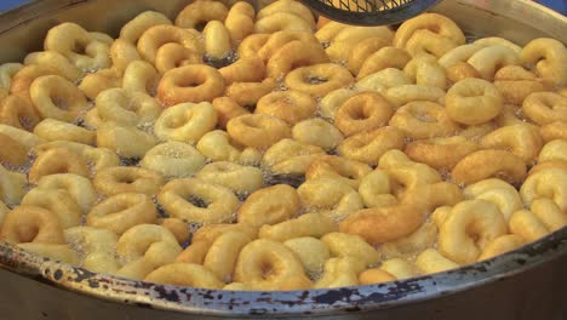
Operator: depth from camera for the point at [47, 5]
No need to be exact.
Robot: 158 cm
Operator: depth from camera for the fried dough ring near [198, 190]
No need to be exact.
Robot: 134 cm
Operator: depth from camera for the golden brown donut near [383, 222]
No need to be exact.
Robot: 125 cm
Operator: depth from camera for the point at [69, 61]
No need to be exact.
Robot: 156 cm
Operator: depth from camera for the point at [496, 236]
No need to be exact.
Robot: 125 cm
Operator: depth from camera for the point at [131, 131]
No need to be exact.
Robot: 142 cm
